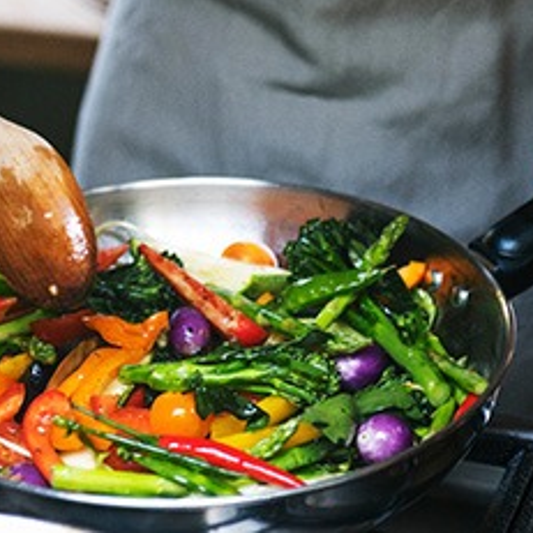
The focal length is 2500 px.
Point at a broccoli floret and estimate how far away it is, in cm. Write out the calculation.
Location: (132, 291)
Opposite edges: (91, 291), (178, 296)
Size in pixels = sqrt((178 - 91)^2 + (296 - 291)^2) = 87 px
True size: about 4.1 cm
Distance from the camera = focal length * true size / size in pixels = 2500 * 4.1 / 87 = 117.8 cm
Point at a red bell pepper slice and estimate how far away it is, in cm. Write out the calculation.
Location: (231, 460)
Opposite edges: (160, 437), (303, 485)
Size in pixels = sqrt((303 - 160)^2 + (485 - 437)^2) = 151 px
True size: about 6.3 cm
Distance from the camera = focal length * true size / size in pixels = 2500 * 6.3 / 151 = 104.3 cm
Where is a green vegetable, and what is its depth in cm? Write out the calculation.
Location: (243, 372)
Opposite edges: (121, 372), (335, 372)
Size in pixels = 335 - 121 = 214 px
True size: about 9.3 cm
Distance from the camera = focal length * true size / size in pixels = 2500 * 9.3 / 214 = 108.6 cm
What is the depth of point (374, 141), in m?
1.44
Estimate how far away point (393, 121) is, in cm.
143.7
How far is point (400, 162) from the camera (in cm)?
144.5
